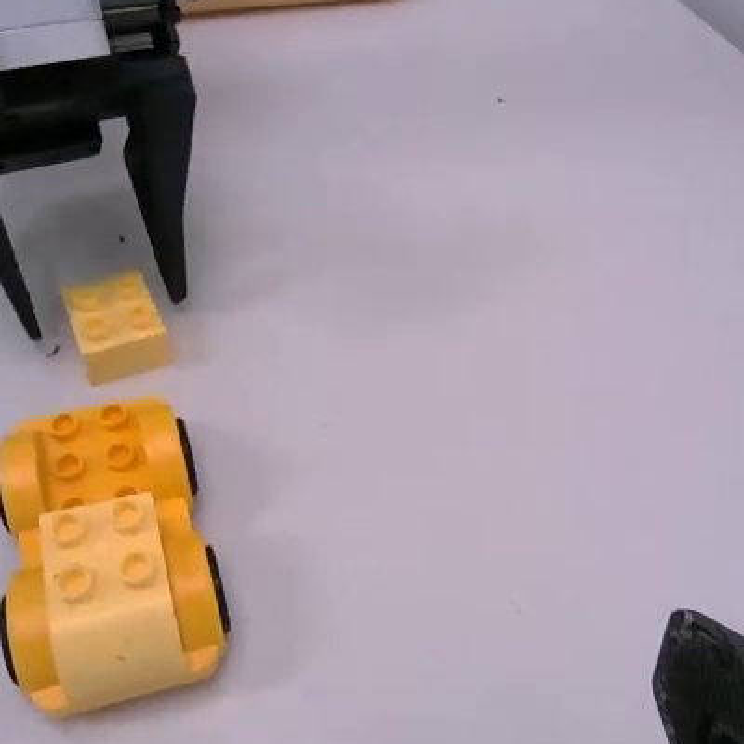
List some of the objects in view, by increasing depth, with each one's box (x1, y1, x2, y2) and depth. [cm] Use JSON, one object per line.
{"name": "yellow toy brick", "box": [2, 493, 229, 716], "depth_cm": 18.9}
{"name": "yellow toy brick", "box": [61, 272, 171, 385], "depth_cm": 27.2}

